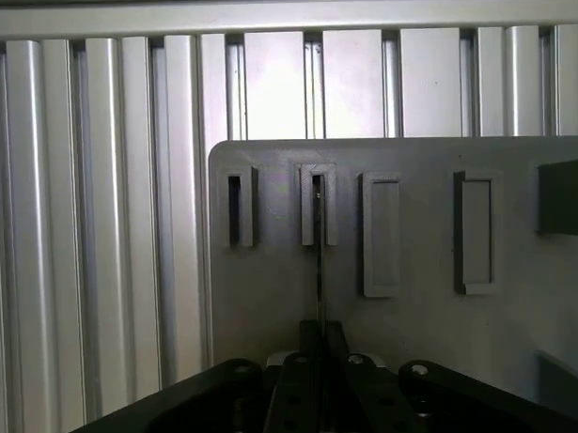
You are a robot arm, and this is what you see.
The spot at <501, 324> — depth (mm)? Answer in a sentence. Relative to the camera, the spot at <501, 324> sits at a depth of 179 mm.
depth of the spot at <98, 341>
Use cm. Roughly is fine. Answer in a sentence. The camera is separated from the spot at <98, 341> by 19 cm.
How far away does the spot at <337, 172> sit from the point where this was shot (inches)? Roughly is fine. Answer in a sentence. The spot at <337, 172> lies at roughly 7 in from the camera.
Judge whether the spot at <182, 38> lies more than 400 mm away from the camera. No.
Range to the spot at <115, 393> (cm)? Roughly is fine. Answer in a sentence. The spot at <115, 393> has a depth from the camera of 19 cm.
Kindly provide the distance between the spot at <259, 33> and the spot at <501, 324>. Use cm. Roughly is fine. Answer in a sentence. Taking depth into account, the spot at <259, 33> and the spot at <501, 324> are 19 cm apart.
